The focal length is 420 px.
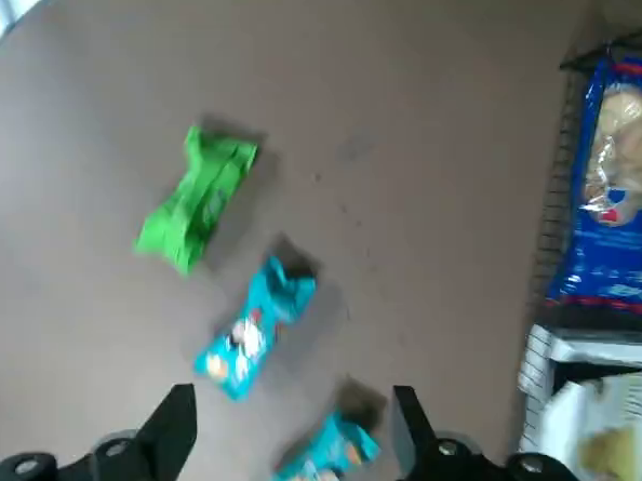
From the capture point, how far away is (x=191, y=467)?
41.6 centimetres

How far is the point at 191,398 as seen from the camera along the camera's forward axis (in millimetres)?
135

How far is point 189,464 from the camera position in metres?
0.41

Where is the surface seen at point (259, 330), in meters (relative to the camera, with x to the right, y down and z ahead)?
(-0.052, 0.077, 0.358)

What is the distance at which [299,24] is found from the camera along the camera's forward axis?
1.187 feet

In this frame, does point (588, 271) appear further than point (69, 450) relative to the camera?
No

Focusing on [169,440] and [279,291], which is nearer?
[169,440]

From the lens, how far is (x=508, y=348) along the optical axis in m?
0.40

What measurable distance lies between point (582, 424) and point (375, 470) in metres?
0.20

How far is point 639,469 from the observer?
1.163ft

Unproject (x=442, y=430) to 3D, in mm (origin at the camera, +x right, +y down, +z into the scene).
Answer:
(120, 188, 408)

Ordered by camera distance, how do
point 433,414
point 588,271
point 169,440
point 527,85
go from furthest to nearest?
point 433,414
point 527,85
point 588,271
point 169,440

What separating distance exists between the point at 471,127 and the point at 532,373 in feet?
0.74

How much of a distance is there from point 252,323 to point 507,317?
9.35 inches

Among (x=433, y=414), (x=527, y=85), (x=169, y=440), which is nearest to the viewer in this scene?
(x=169, y=440)

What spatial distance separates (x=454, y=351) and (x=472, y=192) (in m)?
0.15

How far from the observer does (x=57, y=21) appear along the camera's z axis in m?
0.36

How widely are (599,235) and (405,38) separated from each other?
0.743 feet

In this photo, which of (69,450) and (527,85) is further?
(69,450)

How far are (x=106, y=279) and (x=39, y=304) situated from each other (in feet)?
0.23

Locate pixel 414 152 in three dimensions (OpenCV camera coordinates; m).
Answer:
(0.083, -0.078, 0.375)

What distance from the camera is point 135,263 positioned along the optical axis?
39.0 cm

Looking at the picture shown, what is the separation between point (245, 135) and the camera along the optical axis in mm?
375
